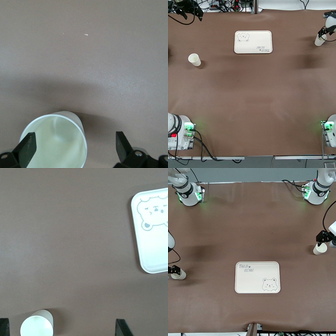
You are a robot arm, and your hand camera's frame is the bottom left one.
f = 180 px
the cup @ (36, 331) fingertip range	11.3 in
